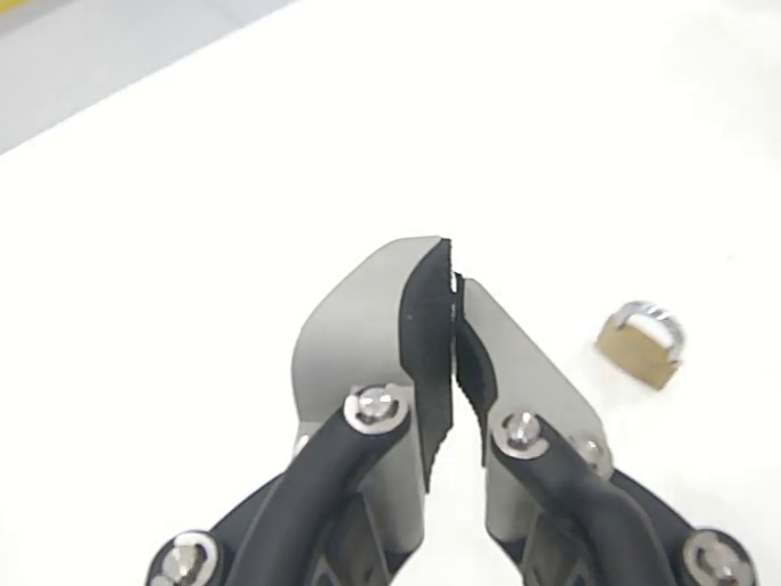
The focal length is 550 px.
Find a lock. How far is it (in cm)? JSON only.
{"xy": [644, 347], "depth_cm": 28.6}
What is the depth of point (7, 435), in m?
0.30
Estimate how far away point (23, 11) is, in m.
1.47
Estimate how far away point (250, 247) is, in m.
0.36
